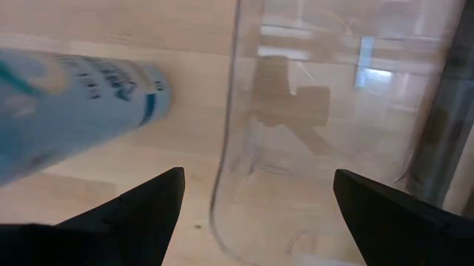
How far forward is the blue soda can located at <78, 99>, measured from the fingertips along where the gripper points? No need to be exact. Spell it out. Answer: eleven millimetres
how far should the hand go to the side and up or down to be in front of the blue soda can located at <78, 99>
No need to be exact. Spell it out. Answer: left eighty-three millimetres / up thirty-three millimetres
